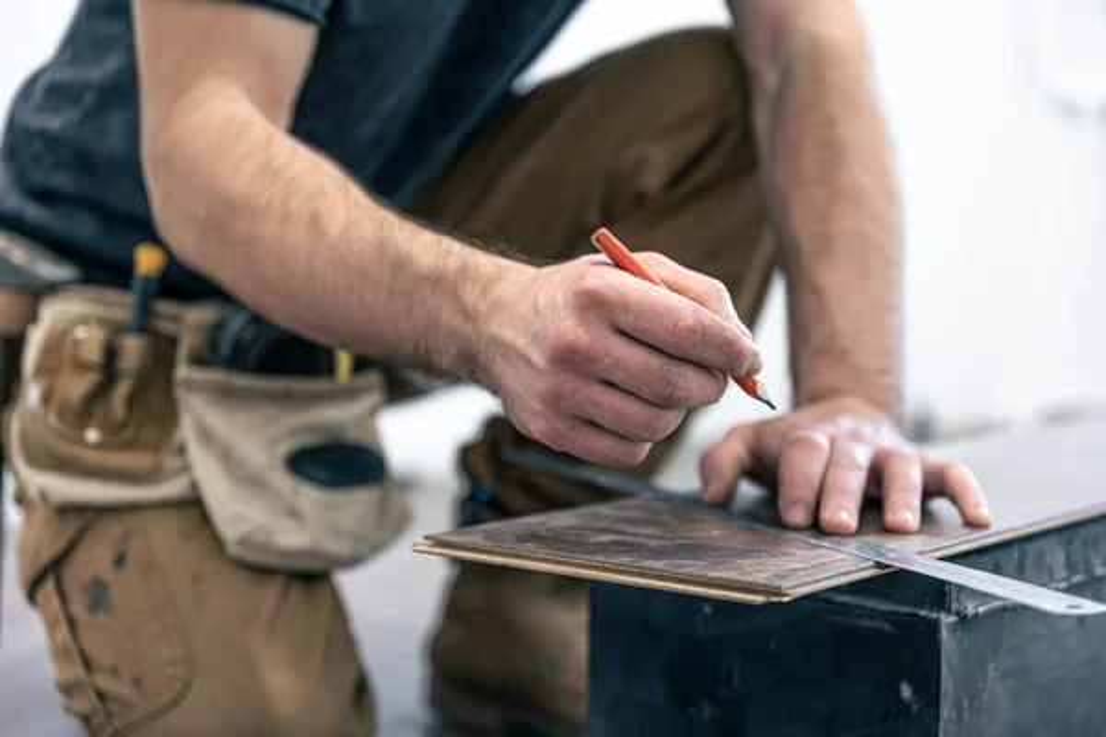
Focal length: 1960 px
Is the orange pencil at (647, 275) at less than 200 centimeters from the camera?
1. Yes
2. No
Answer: 1
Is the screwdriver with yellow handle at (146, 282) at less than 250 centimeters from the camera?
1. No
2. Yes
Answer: 2
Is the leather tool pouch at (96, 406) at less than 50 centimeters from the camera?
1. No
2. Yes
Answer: 1
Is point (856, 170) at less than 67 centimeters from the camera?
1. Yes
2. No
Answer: 2
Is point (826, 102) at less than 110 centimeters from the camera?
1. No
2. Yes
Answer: 1
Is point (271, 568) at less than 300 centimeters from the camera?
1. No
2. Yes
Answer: 2
